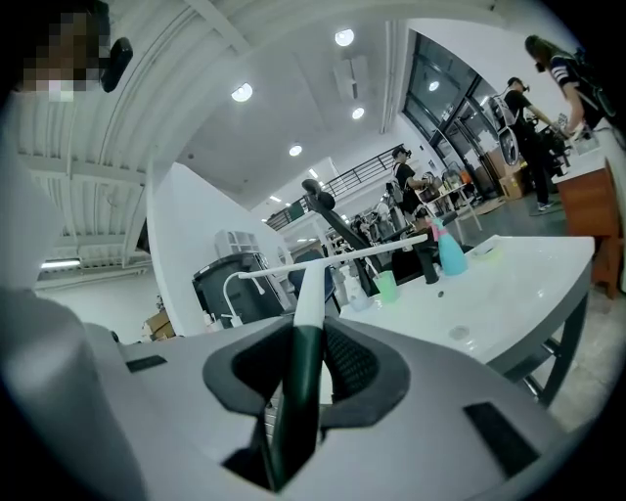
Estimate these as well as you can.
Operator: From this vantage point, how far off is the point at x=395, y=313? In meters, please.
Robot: 0.369
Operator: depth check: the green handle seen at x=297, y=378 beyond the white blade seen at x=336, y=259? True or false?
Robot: False.
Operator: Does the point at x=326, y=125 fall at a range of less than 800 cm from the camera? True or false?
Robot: True.
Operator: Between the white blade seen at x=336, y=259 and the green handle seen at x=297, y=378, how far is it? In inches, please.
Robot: 5.3
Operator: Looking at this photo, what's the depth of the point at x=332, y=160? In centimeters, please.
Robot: 574.4
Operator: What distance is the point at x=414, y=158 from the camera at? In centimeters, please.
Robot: 451.0
